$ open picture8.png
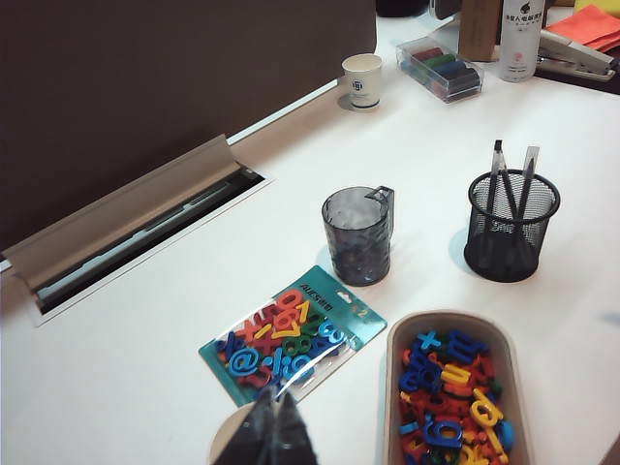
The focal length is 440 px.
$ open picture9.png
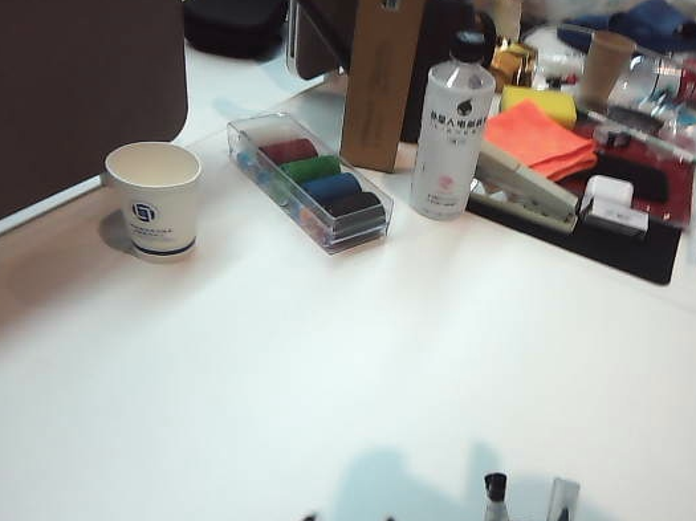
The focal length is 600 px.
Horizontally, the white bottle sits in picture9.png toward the right.
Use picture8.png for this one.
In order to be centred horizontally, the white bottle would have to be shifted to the left.
